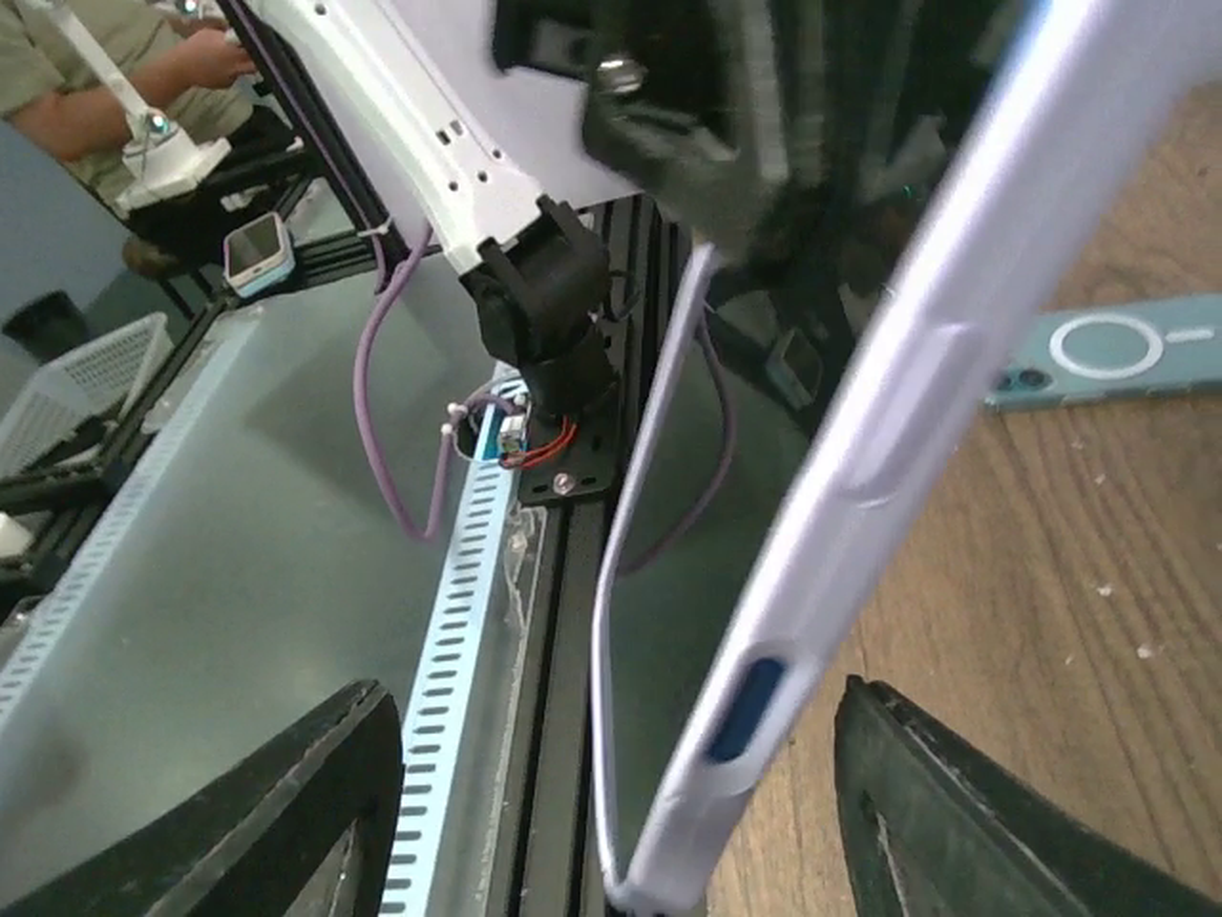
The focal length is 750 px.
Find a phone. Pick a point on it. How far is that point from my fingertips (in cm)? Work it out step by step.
Where the fingertips would meet: pixel (619, 727), depth ≈ 9.5 cm
Phone: pixel (260, 262), depth ≈ 88.7 cm
Forward = object depth - fingertip depth = 88.7 - 9.5 = 79.2 cm
Right of the fingertips ≈ -41.7 cm
Down from the fingertips ≈ -26.9 cm
Total distance = √(forward² + right² + down²) = √(79.2² + (-41.7)² + (-26.9)²) = 93.5 cm
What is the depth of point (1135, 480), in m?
0.384
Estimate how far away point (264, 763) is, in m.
0.071
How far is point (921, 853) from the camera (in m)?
0.076
